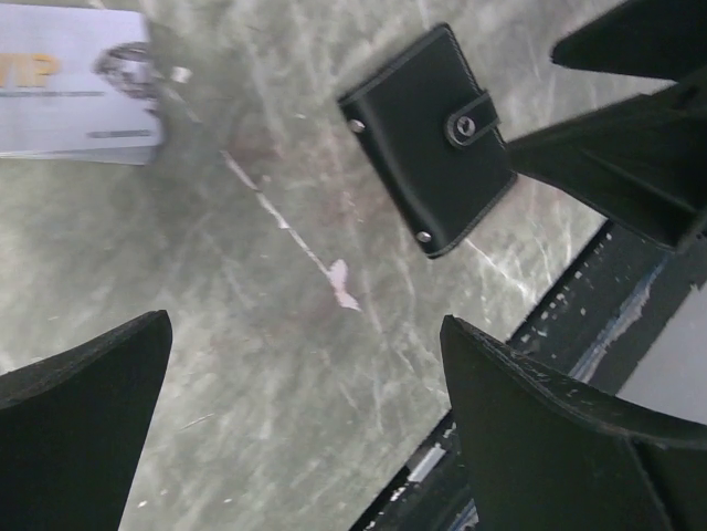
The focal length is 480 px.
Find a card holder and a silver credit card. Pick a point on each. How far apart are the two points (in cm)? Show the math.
Card holder: pixel (420, 113), depth ~ 25.5 cm
Silver credit card: pixel (27, 76), depth ~ 18.3 cm
Offset across the image ~ 16.7 cm
Depth offset = 25.5 - 18.3 = 7.2 cm
Straight-line distance = sqrt(offset across the image**2 + depth offset**2) = sqrt(16.7**2 + 7.2**2) = 18.2 cm
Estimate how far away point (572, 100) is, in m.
0.321
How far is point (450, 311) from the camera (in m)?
0.303
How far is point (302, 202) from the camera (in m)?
0.250
